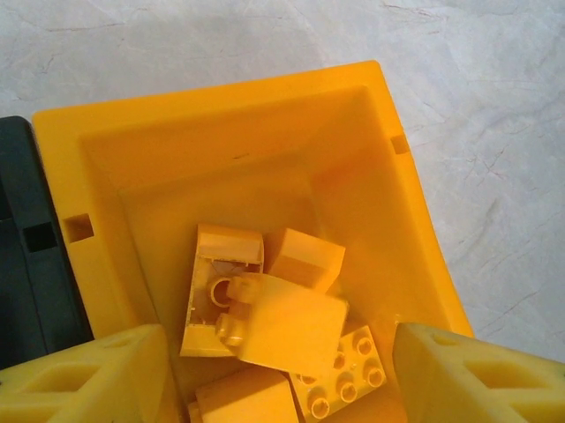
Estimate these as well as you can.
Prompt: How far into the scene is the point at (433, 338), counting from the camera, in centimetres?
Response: About 7.9 cm.

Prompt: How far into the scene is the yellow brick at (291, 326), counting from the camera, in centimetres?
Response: About 13.2 cm.

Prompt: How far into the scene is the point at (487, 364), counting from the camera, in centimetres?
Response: About 6.9 cm.

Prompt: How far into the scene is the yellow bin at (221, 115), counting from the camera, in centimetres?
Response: About 11.9 cm.

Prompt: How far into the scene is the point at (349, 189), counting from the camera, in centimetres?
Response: About 16.4 cm.

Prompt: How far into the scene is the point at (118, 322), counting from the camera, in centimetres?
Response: About 9.6 cm.

